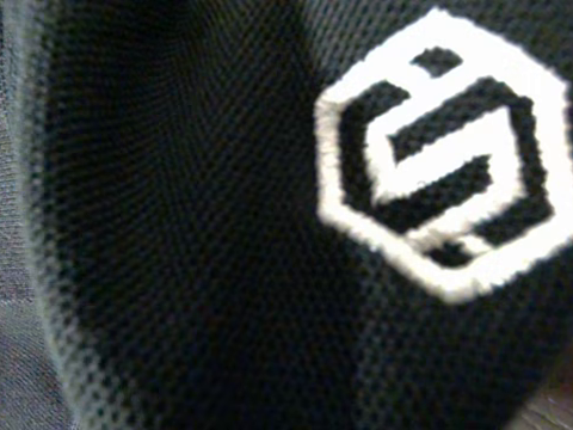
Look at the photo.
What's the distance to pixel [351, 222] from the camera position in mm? ~62 millimeters.
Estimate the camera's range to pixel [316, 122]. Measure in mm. ~67 millimeters.
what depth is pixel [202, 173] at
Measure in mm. ~63 millimeters.
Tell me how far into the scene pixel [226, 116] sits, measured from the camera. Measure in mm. ~67 millimeters.
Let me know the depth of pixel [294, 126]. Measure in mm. ~68 millimeters.
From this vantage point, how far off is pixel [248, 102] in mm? ~68 millimeters.
